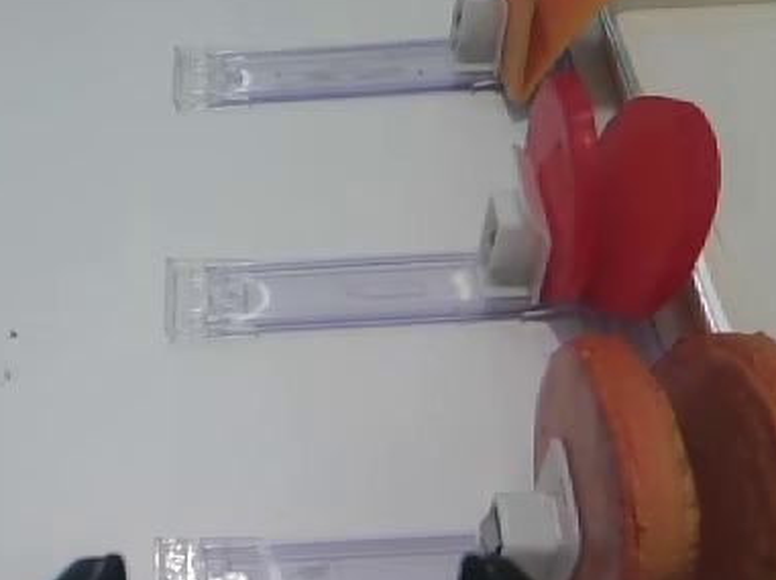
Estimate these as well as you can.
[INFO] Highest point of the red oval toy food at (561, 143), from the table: 78 millimeters
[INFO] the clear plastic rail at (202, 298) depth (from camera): 404 millimeters
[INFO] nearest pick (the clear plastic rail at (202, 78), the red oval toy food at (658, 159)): the red oval toy food
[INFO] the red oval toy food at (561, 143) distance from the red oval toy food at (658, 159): 33 millimeters
